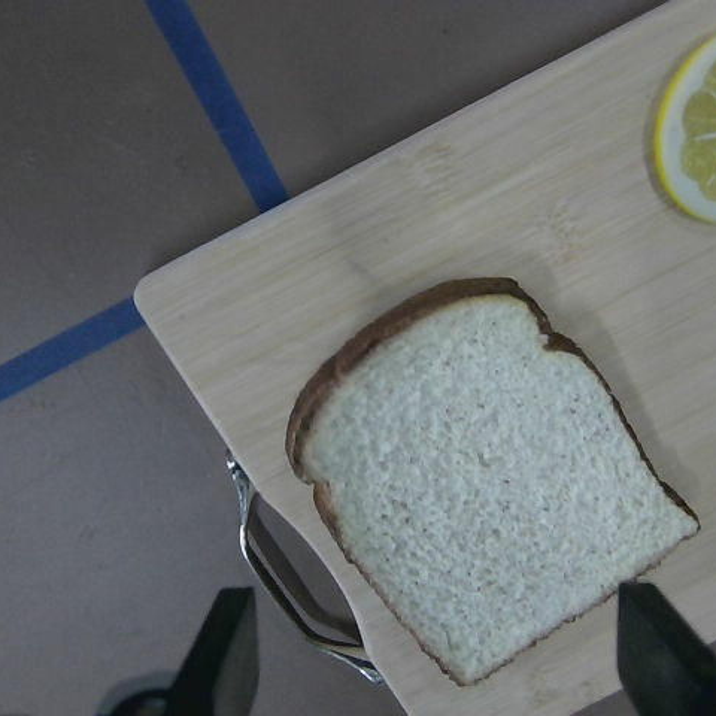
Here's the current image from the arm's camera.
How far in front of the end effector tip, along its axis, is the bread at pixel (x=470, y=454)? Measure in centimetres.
7 centimetres along the approach axis.
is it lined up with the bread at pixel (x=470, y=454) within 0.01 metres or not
no
